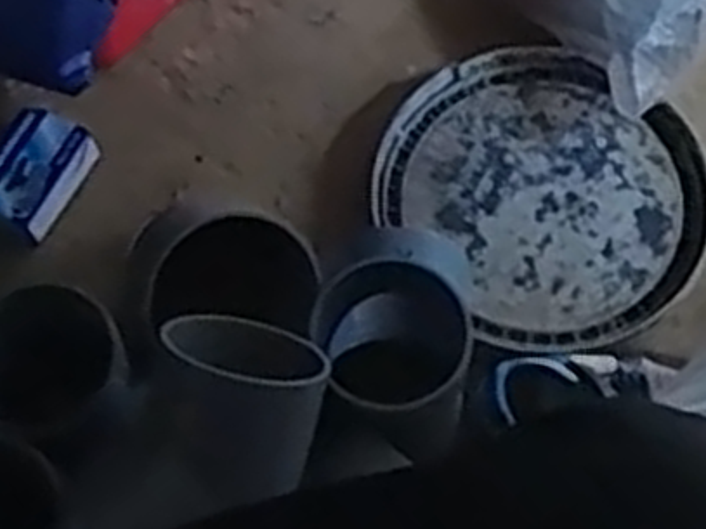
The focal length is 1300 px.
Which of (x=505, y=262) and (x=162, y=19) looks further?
(x=162, y=19)

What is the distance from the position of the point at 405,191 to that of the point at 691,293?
0.917 feet

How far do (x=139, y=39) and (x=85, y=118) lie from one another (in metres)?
0.11

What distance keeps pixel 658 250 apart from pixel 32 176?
1.963 ft

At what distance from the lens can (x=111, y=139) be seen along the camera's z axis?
1.31m

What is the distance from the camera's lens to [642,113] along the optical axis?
3.949 ft

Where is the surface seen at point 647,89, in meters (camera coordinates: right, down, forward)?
(0.271, -0.161, 1.191)

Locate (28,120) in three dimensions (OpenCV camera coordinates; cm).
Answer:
(-31.6, -14.0, 125.4)

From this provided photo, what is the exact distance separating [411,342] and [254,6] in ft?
1.42

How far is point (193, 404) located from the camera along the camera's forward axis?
0.91m

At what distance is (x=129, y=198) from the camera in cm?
128.6

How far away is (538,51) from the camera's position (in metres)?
1.26

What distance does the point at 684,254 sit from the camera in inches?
46.63

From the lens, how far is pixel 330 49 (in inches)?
52.57

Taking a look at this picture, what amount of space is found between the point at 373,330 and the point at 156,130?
1.125ft

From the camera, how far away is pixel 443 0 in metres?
1.32

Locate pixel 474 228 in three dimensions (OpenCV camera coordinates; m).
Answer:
(0.112, -0.034, 1.200)

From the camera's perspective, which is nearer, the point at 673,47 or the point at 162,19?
the point at 673,47

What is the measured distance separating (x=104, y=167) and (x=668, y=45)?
0.55m

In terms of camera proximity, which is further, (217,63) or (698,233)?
(217,63)

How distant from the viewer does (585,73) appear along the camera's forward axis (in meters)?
1.25
